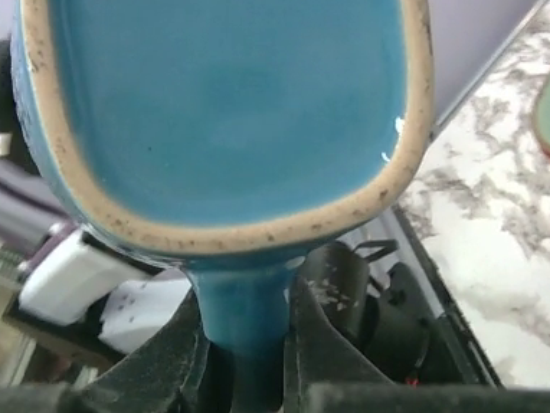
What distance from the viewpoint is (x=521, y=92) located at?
53.1 centimetres

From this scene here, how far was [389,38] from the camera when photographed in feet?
0.281

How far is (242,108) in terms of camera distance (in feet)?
0.276

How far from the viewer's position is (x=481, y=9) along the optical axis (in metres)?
0.628

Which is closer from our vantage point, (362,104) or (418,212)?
(362,104)

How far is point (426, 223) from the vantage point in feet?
1.854

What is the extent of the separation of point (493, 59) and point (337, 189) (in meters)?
0.596

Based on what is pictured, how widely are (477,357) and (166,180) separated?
1.333 feet

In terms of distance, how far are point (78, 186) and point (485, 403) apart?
63 mm

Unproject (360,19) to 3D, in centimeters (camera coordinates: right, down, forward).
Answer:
(1.3, -2.8, 8.5)

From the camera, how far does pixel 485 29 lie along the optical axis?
0.640m

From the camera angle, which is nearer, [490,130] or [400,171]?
[400,171]

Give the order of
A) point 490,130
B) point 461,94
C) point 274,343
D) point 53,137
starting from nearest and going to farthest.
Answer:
point 53,137 → point 274,343 → point 490,130 → point 461,94

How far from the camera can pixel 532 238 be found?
439 millimetres

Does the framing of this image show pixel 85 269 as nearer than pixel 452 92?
Yes

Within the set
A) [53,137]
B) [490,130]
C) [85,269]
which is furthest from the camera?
[490,130]

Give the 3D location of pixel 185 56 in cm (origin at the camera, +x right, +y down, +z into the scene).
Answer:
(-1.3, -2.2, 8.3)

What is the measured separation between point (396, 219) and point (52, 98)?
0.563 meters

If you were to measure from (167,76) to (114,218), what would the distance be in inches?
0.86

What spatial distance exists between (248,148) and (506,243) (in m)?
0.423

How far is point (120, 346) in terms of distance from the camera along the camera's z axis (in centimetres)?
54.1

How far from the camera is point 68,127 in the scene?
8.0 centimetres

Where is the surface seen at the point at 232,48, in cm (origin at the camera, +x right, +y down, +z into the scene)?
(-0.6, -2.3, 8.4)
